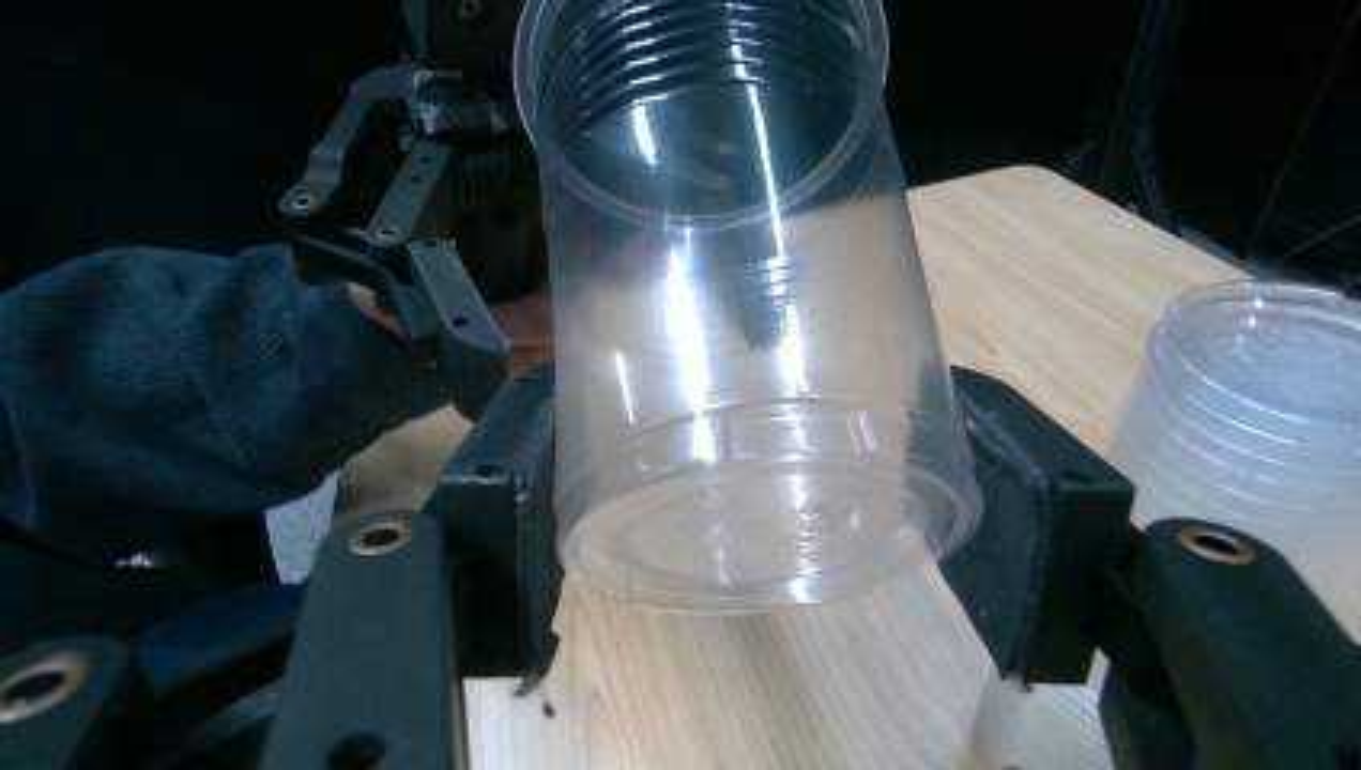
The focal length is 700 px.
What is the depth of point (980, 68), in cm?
122.7
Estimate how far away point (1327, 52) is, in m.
1.127
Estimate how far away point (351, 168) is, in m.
0.169
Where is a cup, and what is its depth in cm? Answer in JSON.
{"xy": [768, 482], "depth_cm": 7.1}
